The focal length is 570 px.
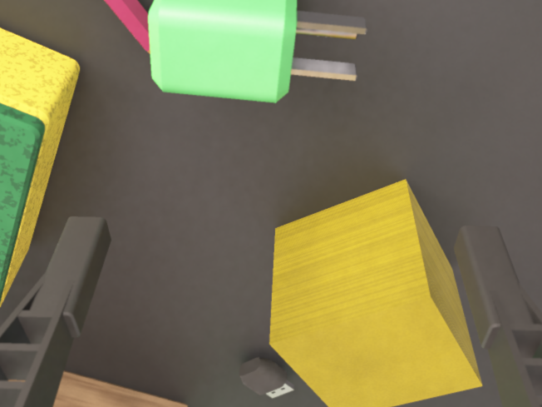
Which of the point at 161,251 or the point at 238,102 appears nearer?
the point at 238,102

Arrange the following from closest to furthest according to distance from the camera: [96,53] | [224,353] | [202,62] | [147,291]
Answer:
[202,62]
[96,53]
[147,291]
[224,353]

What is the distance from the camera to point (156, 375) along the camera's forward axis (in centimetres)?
29.7

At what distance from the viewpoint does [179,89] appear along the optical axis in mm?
140

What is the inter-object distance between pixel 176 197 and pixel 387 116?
0.083 m

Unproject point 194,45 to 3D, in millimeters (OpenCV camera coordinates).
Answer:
(-18, -36, 132)

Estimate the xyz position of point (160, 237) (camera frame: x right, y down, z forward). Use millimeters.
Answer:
(-44, 14, 228)

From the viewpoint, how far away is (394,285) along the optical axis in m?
0.172

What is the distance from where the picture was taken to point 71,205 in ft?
0.716

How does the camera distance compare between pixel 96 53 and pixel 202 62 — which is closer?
pixel 202 62

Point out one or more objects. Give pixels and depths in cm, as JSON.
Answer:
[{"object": "block", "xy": [370, 305], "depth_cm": 17.2}, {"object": "plug", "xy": [238, 41], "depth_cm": 13.1}]

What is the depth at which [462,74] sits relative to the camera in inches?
6.88

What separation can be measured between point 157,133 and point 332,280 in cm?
7.7

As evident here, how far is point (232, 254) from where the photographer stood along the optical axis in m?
0.232

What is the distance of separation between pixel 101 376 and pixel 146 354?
0.035 metres

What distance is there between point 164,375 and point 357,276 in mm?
156

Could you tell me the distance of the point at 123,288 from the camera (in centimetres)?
25.0

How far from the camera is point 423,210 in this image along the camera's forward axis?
0.212m
